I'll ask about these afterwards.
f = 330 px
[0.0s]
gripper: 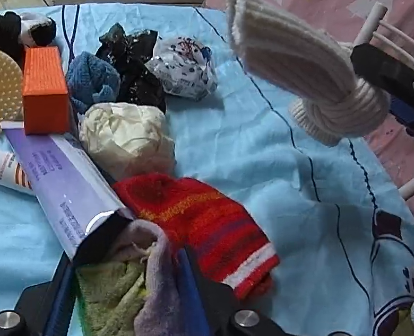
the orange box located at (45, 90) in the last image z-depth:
133 mm
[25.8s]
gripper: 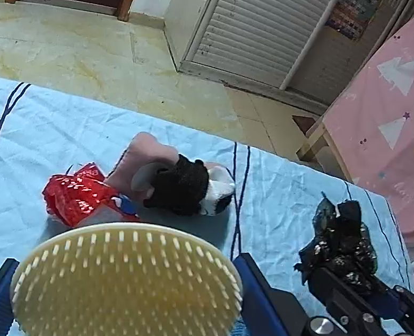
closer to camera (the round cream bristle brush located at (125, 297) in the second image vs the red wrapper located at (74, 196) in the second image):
the round cream bristle brush
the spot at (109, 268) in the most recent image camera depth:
93 mm
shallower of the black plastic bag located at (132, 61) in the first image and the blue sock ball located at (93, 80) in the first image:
the blue sock ball
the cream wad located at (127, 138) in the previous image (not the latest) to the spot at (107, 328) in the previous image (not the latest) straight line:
89 mm
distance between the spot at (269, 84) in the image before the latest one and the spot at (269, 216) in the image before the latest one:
163 mm
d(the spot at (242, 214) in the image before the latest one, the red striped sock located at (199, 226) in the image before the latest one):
27 mm
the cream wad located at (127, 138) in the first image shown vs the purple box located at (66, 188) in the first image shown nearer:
the purple box
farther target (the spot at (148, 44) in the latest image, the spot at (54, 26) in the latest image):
the spot at (148, 44) in the latest image
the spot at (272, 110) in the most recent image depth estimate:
2129 mm
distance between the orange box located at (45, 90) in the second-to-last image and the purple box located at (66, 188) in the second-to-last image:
52 mm
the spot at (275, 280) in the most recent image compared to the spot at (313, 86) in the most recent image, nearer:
the spot at (275, 280) in the most recent image
